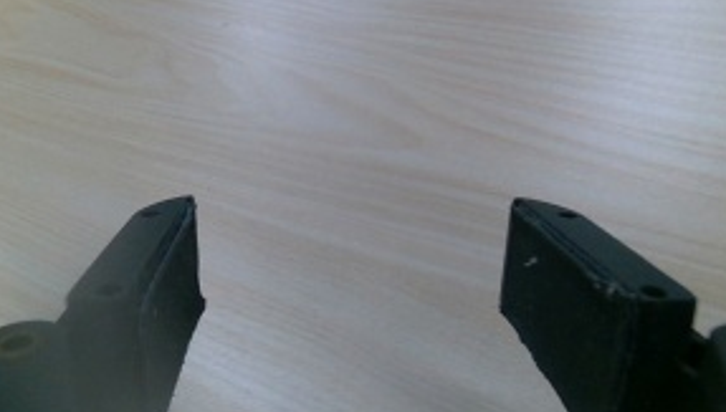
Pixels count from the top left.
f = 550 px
Operator: Of the spot at (696, 132) and the spot at (578, 16), which one is farther from the camera? Reply in plain English.
Robot: Of the spot at (578, 16) and the spot at (696, 132), the camera is farther from the spot at (578, 16).
Operator: Tell me the distance between the spot at (578, 16) and the spot at (643, 3). No need to be exact. Reply in plain English.
Robot: The straight-line distance between the spot at (578, 16) and the spot at (643, 3) is 3 cm.
Operator: Depth reading at the spot at (183, 135)? No need to be exact. Reply in plain English.
Robot: The distance from the camera to the spot at (183, 135) is 19 cm.
Operator: Camera-to-spot at (643, 3) range? No need to be exact. Reply in plain English.
Robot: The estimated depth of the spot at (643, 3) from the camera is 24 cm.
